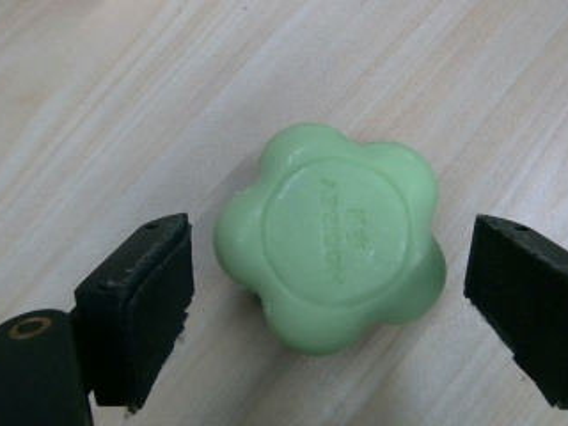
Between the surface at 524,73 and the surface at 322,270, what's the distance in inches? 4.4 inches
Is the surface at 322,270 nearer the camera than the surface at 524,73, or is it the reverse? The surface at 322,270
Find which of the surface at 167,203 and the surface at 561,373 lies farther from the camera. The surface at 167,203
